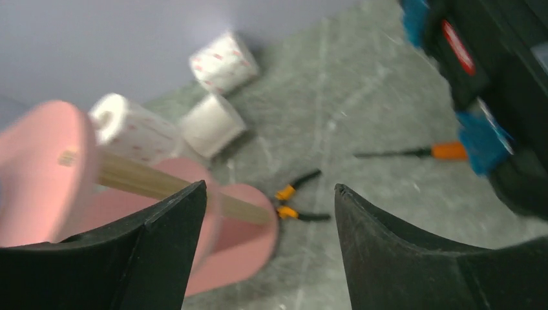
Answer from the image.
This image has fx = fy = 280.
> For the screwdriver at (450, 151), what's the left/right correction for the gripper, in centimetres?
26.5 centimetres to the right
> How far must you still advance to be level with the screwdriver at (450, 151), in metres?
Approx. 0.195 metres
